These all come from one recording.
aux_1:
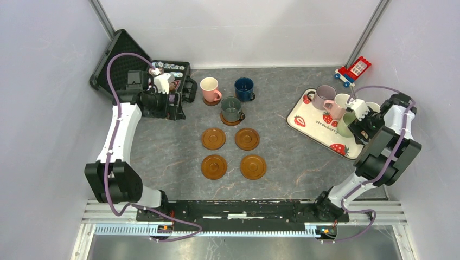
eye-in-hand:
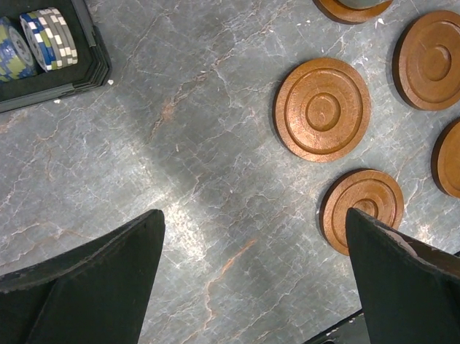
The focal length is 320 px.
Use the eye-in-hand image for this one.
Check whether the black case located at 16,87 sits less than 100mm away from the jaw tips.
no

